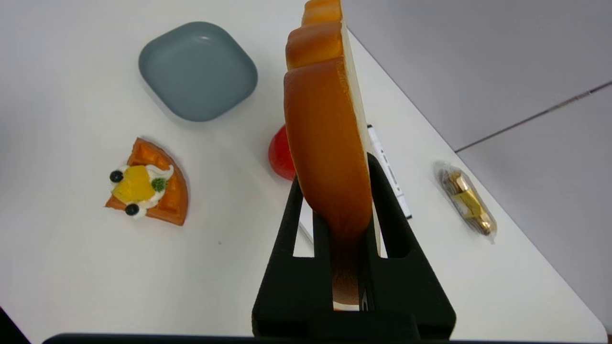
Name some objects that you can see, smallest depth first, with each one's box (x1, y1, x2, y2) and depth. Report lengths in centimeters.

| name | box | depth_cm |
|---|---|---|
| red ball | [268, 125, 295, 180] | 38.3 |
| gray square plate | [139, 22, 258, 121] | 42.9 |
| white marker | [368, 124, 412, 219] | 46.9 |
| wrapped snack packet | [437, 164, 497, 241] | 47.3 |

